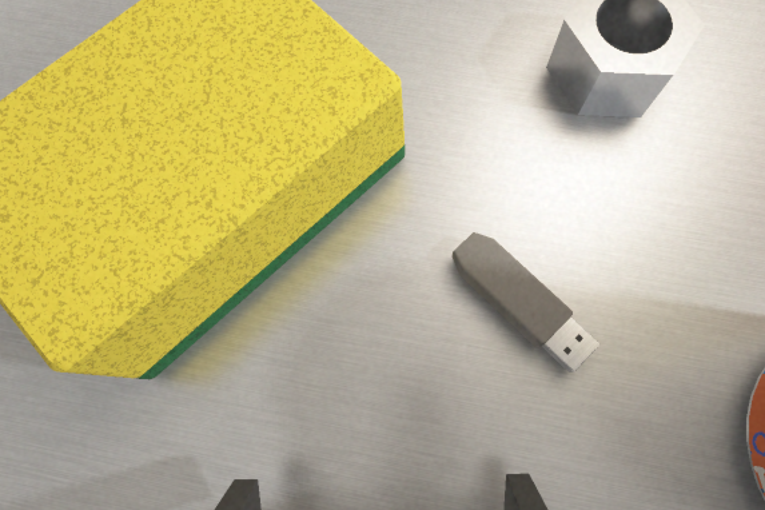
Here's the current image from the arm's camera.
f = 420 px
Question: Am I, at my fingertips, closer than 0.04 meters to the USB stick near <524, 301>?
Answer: no

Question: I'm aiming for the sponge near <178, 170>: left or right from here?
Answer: Hmm, left.

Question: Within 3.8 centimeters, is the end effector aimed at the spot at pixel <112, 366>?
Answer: no

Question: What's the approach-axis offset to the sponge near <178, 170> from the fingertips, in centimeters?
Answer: 2.3 centimeters forward.

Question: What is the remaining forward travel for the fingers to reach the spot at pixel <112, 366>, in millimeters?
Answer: Roughly 13 millimeters.

